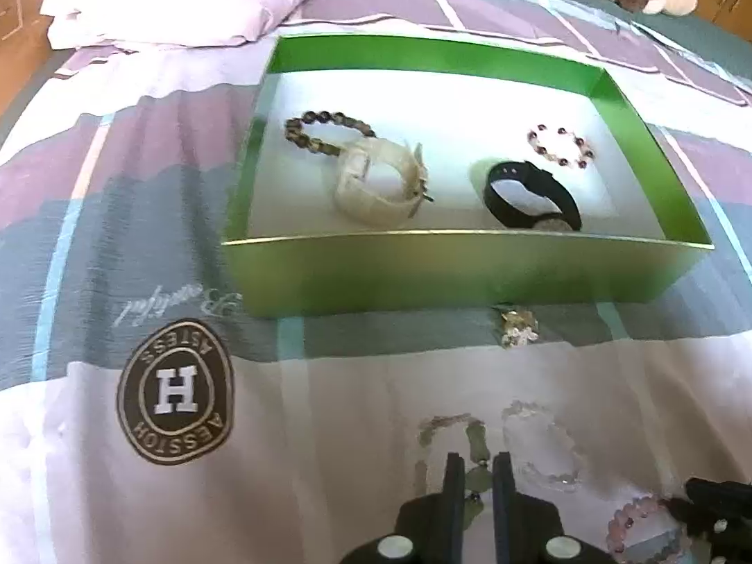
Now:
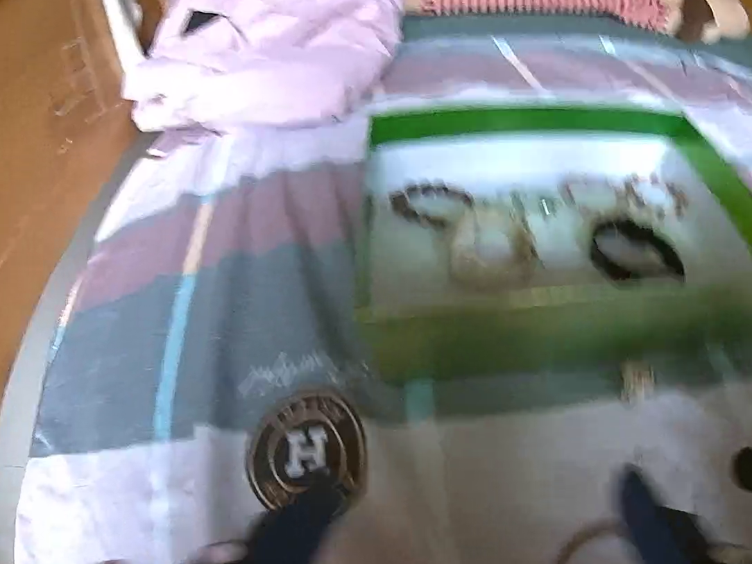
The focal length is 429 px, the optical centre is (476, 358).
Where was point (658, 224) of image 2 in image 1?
[558, 170]
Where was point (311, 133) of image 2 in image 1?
[218, 53]
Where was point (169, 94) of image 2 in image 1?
[85, 10]
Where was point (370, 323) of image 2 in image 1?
[239, 249]
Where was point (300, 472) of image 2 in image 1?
[168, 409]
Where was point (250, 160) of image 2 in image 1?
[152, 80]
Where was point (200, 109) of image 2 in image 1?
[113, 25]
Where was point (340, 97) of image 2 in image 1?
[253, 19]
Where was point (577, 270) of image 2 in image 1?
[468, 210]
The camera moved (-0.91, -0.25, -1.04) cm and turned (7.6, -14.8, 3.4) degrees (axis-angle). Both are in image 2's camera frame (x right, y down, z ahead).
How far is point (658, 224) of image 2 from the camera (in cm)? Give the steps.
Same point in image 1: (558, 170)
Lens distortion: too large to triangulate
Depth by eye ≈ 32.2 cm
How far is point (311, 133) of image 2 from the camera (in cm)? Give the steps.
Same point in image 1: (218, 53)
Lens distortion: too large to triangulate
Depth by eye ≈ 40.6 cm
